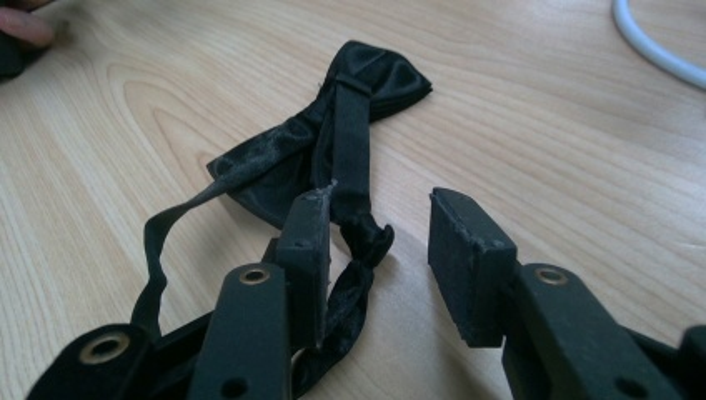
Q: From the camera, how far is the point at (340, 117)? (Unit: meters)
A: Close to 0.129 m.
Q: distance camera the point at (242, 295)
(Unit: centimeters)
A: Roughly 6.2 cm from the viewpoint.
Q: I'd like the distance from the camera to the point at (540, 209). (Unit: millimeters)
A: Roughly 119 mm from the viewpoint.
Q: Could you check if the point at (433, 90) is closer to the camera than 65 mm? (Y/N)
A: N
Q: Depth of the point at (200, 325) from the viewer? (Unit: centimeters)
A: Estimated at 6.5 cm.
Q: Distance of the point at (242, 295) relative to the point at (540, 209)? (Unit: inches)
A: My estimate is 3.9 in.
